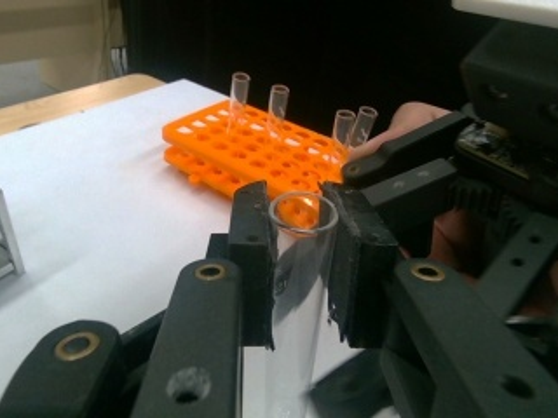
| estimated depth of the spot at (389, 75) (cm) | 104.0 |
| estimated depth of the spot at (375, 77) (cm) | 106.2 |
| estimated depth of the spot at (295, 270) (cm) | 8.8 |
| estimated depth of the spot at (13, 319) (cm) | 23.4 |
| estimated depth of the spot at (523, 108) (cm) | 11.7 |
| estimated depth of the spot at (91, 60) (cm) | 170.0 |
